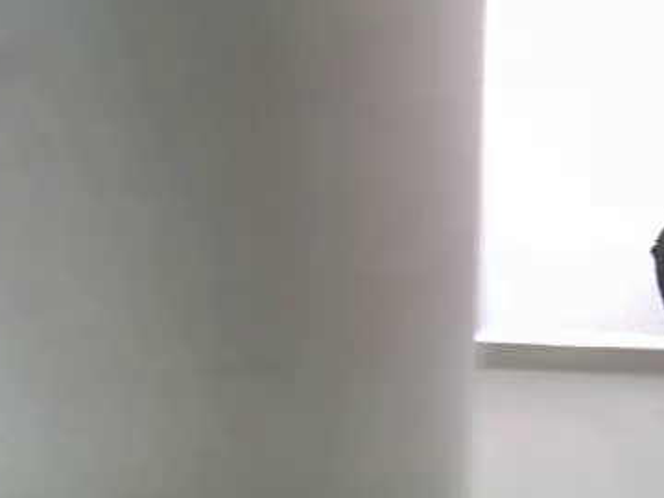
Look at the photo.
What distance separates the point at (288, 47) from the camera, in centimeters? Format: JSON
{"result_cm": 4}
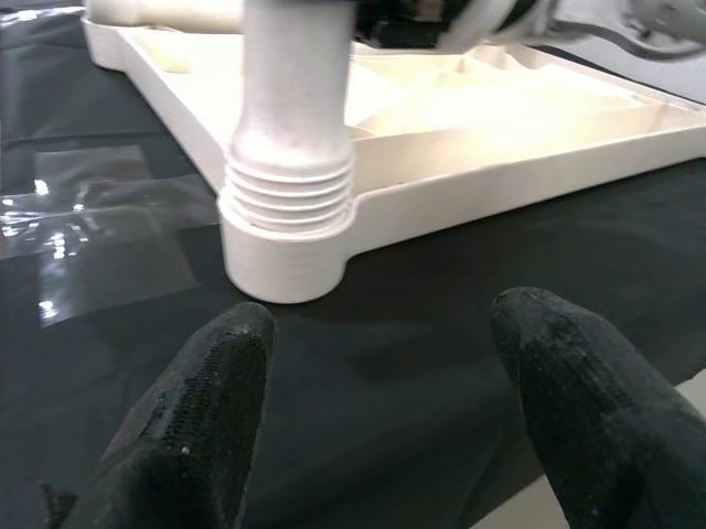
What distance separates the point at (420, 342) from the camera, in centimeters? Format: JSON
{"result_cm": 19}
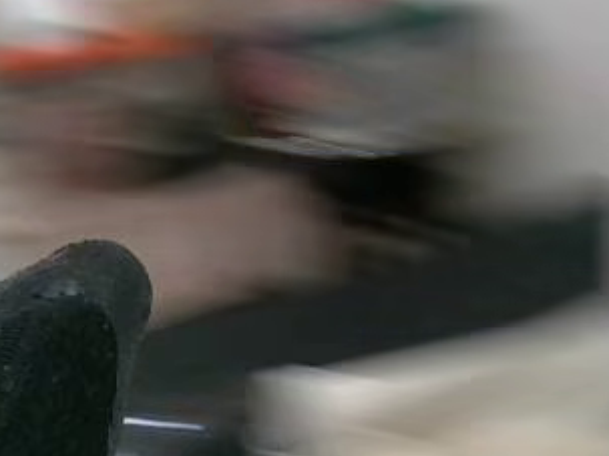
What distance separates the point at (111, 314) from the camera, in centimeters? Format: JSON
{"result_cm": 9}
